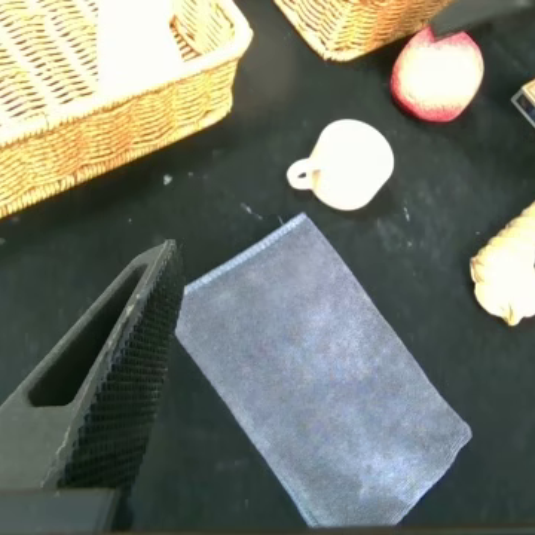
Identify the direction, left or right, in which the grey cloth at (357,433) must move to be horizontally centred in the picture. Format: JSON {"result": "left"}
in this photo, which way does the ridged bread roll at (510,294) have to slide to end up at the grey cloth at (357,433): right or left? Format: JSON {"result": "left"}
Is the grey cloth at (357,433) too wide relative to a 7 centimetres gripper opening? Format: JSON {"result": true}
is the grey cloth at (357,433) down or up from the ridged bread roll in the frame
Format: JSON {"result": "down"}
